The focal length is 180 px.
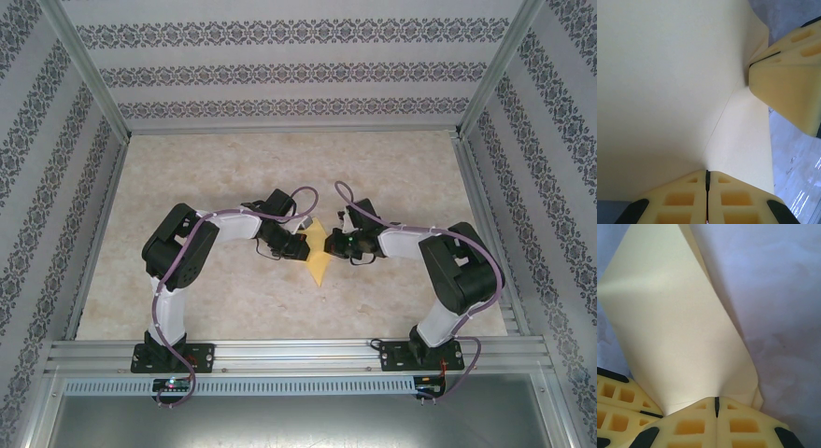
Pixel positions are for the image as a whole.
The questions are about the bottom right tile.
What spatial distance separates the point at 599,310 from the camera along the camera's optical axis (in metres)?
0.165

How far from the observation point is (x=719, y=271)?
83mm

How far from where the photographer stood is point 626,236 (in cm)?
11.5

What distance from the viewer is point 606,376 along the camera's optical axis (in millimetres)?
127

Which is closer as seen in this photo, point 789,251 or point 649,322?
point 789,251

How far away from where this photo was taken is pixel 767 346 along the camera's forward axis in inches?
2.93

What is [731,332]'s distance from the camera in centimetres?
8.3

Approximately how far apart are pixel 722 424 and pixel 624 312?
0.107 m

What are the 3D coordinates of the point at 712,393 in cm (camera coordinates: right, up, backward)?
(0.2, -3.1, -9.7)

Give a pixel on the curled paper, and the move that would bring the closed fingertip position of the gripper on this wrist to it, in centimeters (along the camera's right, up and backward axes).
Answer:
(670, 326), offset (-2.7, 4.2, -1.4)

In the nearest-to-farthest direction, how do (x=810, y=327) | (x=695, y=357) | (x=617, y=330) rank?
(x=810, y=327) < (x=695, y=357) < (x=617, y=330)

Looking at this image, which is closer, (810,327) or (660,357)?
(810,327)

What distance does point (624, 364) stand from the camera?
154 millimetres

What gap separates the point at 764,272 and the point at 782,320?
2.0 centimetres

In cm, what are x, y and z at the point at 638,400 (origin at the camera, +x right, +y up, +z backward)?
(-4.7, -4.3, -12.5)

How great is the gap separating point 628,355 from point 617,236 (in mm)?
85

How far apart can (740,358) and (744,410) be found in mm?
22

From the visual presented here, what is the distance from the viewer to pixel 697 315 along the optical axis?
9.2 centimetres
